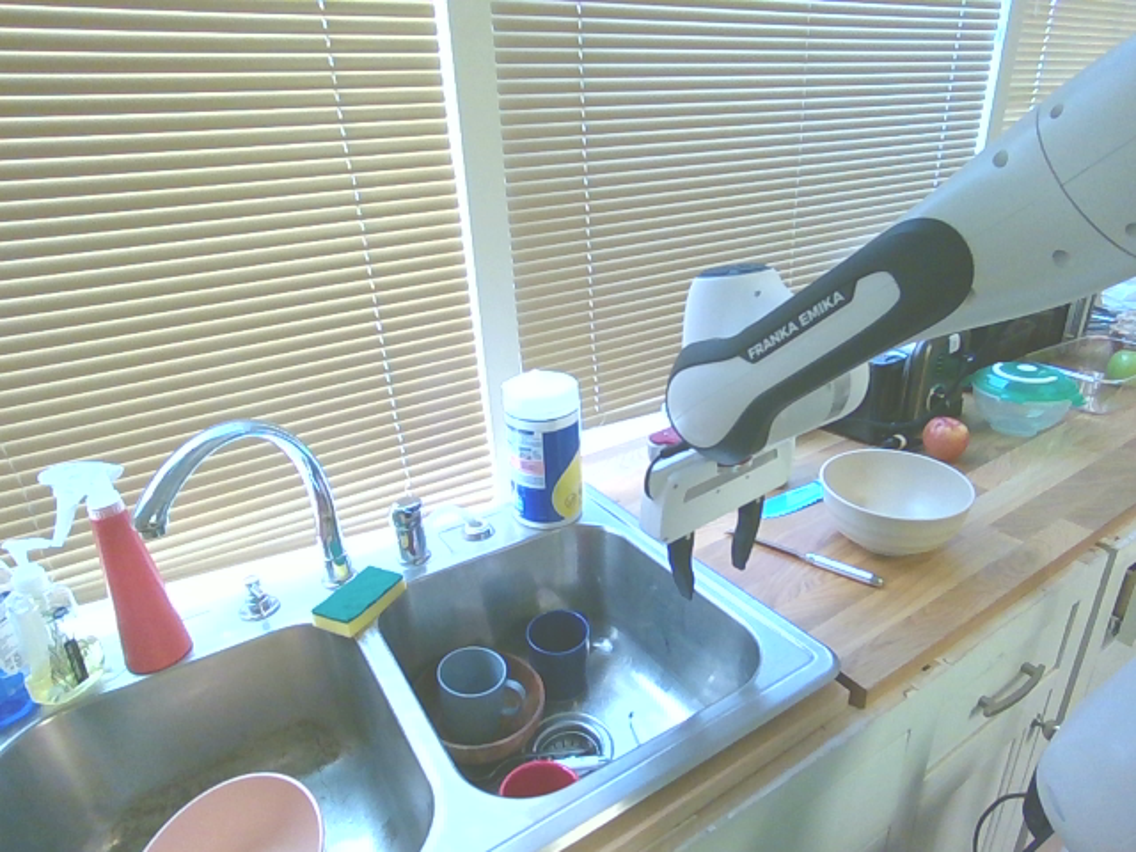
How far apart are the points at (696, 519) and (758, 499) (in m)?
0.104
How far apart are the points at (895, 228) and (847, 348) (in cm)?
7.5
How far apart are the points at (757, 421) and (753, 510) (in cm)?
28.4
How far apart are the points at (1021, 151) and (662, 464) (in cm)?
37.6
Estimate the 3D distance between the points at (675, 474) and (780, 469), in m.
0.160
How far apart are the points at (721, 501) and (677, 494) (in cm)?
7.0
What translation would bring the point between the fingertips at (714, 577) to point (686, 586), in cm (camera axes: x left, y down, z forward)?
3.8, 0.1, -3.8
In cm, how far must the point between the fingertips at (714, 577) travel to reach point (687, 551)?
8.5
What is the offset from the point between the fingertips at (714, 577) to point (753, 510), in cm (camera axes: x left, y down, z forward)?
-3.9, -7.7, -1.7
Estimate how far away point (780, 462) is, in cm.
75.5
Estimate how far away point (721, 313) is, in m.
0.617
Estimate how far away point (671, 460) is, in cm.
67.3
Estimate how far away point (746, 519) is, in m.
0.773
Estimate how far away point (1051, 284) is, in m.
0.388
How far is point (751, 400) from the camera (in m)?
0.503
